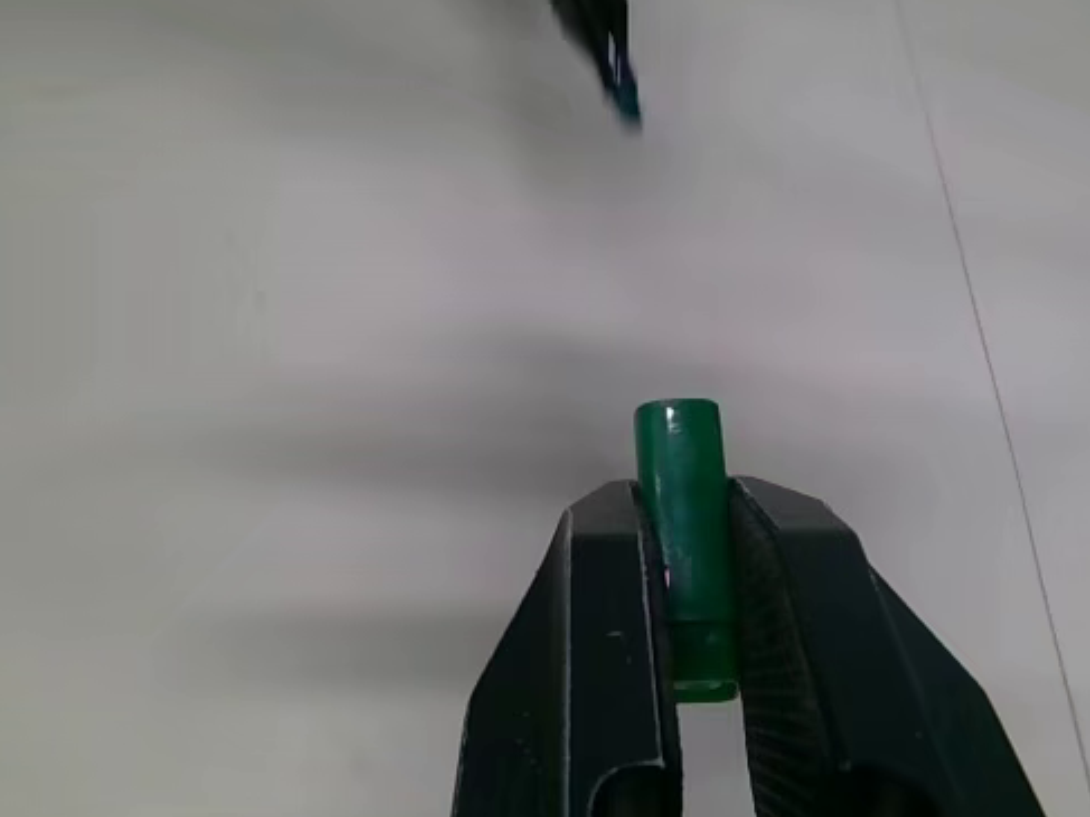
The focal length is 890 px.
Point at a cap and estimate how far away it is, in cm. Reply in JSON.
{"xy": [681, 491], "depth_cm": 9.6}
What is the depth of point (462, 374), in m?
0.192
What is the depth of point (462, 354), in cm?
19.4
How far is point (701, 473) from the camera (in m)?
0.097
